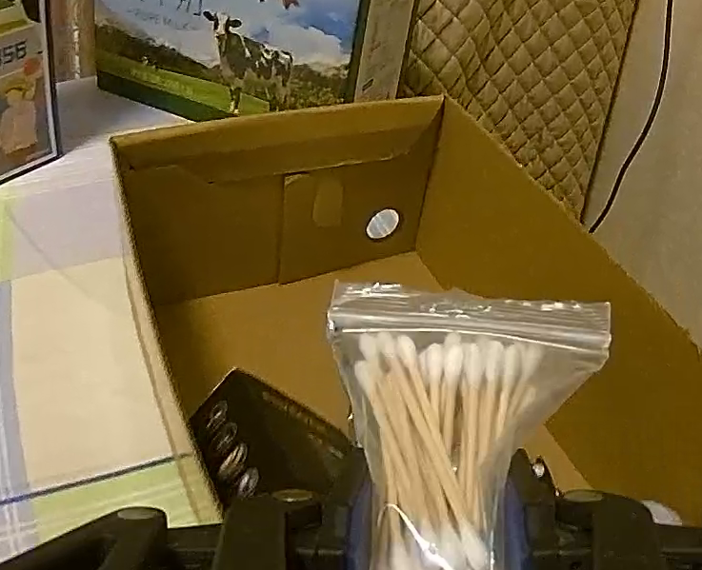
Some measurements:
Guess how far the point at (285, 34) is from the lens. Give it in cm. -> 52.2 centimeters or so.
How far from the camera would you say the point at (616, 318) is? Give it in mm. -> I'd say 326 millimeters.
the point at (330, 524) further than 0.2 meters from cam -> No.
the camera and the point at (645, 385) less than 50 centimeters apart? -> Yes.
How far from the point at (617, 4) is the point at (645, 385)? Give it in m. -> About 0.661 meters, straight-line.
